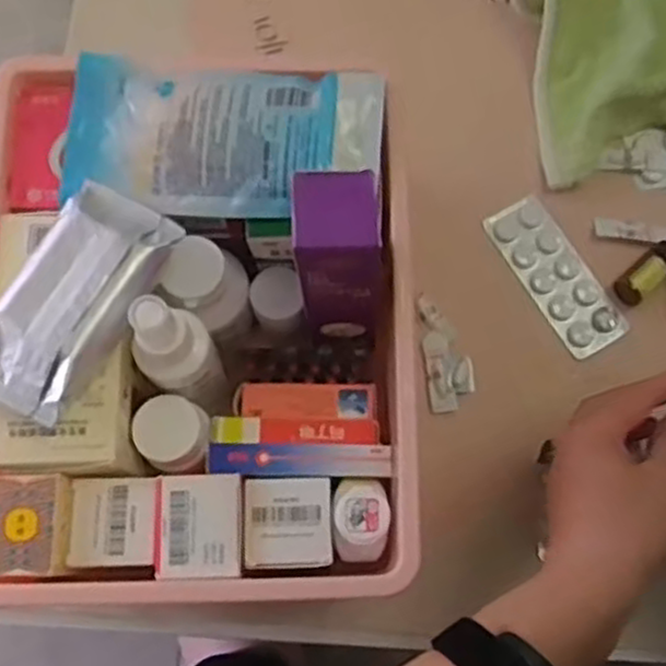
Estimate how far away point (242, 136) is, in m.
0.44
